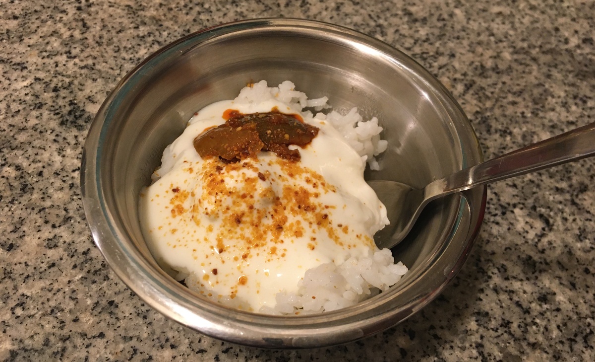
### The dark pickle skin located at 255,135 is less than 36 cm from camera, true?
Yes.

